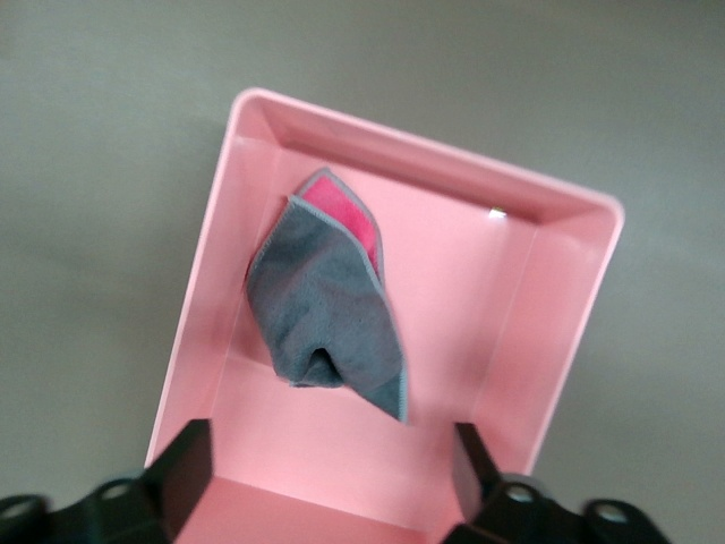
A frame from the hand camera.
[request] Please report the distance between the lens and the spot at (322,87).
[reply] 346 mm from the camera.
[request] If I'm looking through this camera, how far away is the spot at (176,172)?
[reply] About 354 mm.
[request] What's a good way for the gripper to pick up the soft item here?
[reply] Pinch a raised fold and lift gently.
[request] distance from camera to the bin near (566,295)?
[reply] It's about 294 mm away.
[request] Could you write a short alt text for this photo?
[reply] A crumpled gray and bright pink cloth lies in a light pink plastic bin, with black gripper fingers at the bottom edge.
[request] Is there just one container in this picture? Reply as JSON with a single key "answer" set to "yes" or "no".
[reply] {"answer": "yes"}
